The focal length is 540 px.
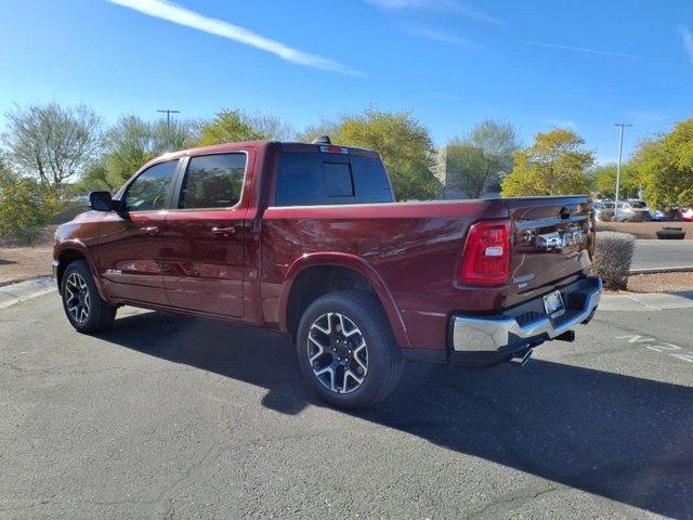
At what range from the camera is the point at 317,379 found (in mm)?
3994

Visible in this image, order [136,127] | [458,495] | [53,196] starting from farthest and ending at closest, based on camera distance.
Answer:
[136,127] → [53,196] → [458,495]

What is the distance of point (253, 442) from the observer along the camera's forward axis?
3.43 meters

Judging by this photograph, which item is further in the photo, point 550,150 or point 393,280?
point 550,150

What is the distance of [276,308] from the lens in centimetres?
414

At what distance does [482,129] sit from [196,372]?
45.3 metres

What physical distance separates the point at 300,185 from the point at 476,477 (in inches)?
103

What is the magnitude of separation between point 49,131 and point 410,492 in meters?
46.1

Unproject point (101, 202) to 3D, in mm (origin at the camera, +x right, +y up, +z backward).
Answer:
(-2395, 566, -5254)

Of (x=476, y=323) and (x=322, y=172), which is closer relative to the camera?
(x=476, y=323)

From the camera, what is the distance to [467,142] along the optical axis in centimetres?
4688

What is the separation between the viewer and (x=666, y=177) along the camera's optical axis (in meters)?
27.8

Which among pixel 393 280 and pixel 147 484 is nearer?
pixel 147 484

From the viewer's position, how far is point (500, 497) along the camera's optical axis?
2.79 metres

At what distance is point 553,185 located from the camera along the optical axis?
92.7ft

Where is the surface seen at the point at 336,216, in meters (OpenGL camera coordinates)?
(-0.07, 0.30, -3.70)

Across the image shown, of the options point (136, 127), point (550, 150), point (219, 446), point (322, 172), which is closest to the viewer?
point (219, 446)

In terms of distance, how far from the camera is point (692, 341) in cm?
570

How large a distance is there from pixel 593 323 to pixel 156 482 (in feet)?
17.7

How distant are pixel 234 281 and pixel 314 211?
101 cm

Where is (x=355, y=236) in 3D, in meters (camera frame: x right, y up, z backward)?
(0.06, 0.16, -3.60)

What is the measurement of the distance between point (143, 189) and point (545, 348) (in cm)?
433

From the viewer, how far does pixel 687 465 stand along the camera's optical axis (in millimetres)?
3094
